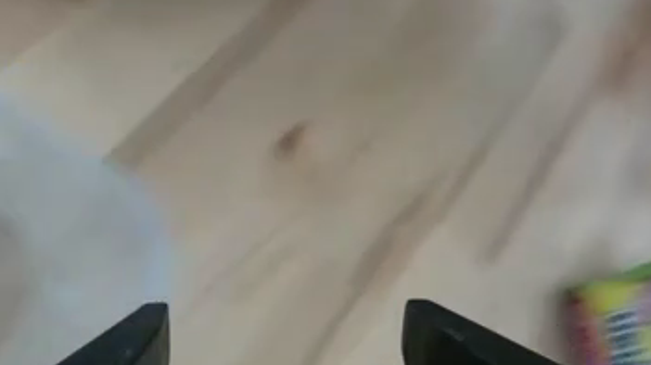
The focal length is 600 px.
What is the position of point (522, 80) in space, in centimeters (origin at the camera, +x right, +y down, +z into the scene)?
(10.4, -5.4, 34.6)

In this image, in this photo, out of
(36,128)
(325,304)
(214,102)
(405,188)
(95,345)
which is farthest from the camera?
(405,188)

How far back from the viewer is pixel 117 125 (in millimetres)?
207

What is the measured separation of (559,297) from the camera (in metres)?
0.348

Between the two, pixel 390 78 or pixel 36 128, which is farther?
pixel 390 78

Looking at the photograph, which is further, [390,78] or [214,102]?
[390,78]

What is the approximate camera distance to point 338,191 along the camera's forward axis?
0.865 ft

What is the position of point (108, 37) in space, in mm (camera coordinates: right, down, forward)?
(-78, -52, 209)

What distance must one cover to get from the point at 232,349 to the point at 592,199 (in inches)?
9.72

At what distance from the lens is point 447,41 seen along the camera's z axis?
1.033 feet

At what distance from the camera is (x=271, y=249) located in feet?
0.788

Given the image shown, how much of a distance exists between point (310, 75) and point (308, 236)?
0.069 m

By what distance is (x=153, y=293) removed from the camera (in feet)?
0.683

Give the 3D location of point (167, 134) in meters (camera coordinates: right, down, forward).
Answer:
(-0.059, -0.018, 0.218)

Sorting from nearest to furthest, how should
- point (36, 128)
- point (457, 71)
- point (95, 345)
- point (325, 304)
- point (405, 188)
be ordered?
point (95, 345)
point (36, 128)
point (325, 304)
point (405, 188)
point (457, 71)

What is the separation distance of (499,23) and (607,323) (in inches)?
6.61

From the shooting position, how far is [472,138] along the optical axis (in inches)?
12.54

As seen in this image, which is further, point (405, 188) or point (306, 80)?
point (405, 188)

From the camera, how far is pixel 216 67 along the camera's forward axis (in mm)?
234

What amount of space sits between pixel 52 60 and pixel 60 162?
0.035 meters

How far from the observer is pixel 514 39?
0.346 m

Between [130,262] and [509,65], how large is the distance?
0.232 metres

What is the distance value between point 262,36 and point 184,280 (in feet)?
0.343
